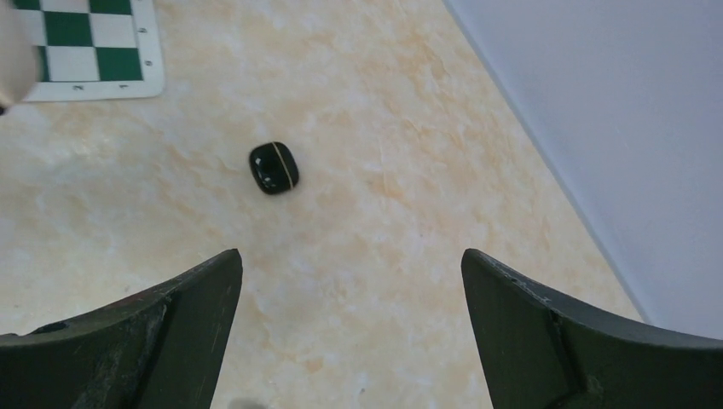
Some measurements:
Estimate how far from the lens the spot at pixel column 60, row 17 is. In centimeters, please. About 35.0 cm
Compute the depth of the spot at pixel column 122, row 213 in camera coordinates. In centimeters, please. About 33.2 cm
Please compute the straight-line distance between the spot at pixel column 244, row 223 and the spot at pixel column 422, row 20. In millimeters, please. About 378 mm
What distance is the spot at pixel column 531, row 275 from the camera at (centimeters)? About 48.3 cm
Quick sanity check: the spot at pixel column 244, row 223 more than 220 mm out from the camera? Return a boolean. True
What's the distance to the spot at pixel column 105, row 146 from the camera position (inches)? About 13.4 in
